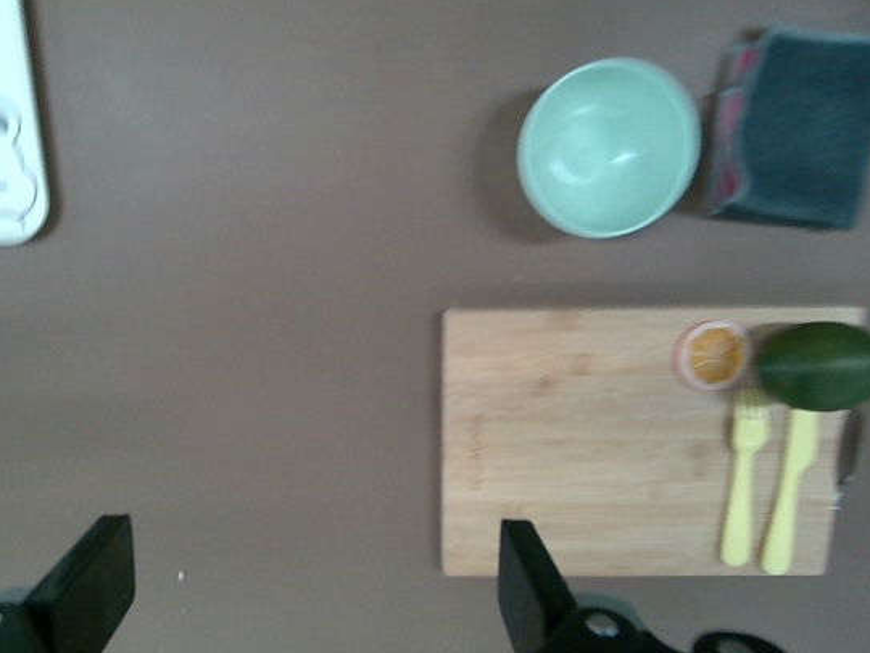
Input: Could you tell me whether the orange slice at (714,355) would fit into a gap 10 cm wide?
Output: Yes.
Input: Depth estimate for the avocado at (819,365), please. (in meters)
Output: Around 0.441 m.
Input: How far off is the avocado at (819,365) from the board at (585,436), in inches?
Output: Around 6.8 in.
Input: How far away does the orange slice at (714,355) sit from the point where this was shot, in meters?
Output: Around 0.495 m.
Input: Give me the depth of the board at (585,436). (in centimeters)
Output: Around 51.7 cm.
